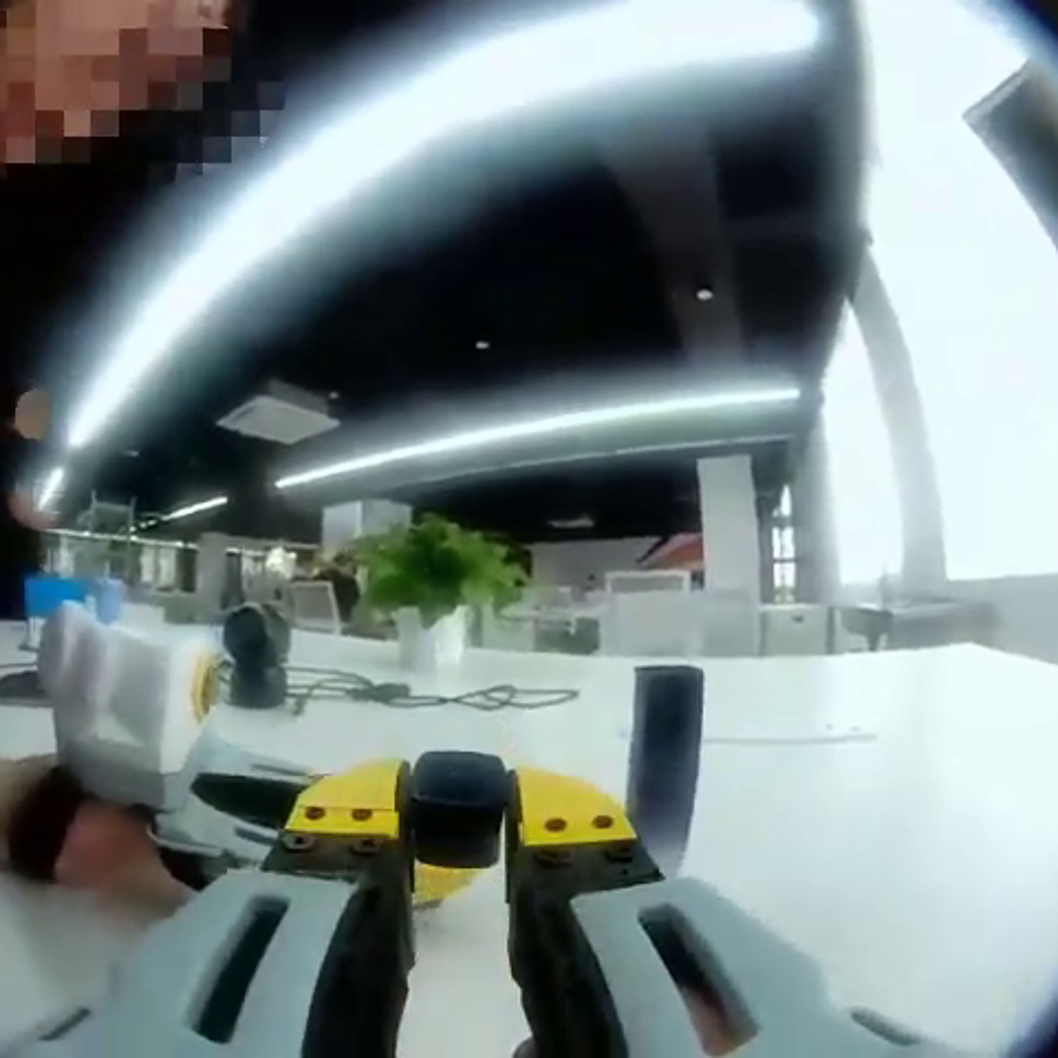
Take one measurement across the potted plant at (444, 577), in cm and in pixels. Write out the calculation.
True span ≈ 26.4 cm
Edges: (388, 614), (499, 543)
Span in the image = √((499 - 388)² + (614 - 543)²) = 132 px
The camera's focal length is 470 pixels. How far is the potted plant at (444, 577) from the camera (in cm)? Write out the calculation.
Depth = focal length × true span / span in the image = 470 × 26.4 / 132 = 94.0 cm
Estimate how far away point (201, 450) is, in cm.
418.1
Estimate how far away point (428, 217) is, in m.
1.893
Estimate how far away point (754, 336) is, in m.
2.684
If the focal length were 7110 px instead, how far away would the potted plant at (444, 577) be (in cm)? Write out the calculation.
Depth = focal length × true span / span in the image = 7110 × 26.4 / 132 = 1422.0 cm
